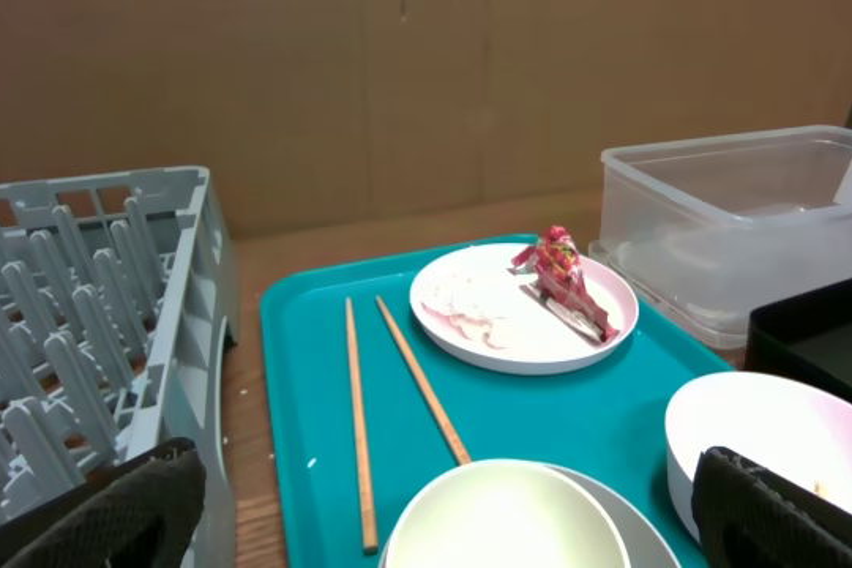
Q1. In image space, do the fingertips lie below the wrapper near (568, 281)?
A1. Yes

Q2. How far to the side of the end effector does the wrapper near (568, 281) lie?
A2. Right 3.8 inches

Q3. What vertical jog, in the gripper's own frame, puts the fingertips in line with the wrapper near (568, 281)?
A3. Down 4.4 inches

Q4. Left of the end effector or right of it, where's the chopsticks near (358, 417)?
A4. Left

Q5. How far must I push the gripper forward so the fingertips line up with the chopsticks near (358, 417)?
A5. Approximately 7.5 inches

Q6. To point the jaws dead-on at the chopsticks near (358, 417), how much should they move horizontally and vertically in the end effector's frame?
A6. Left 2.4 inches, down 5.9 inches

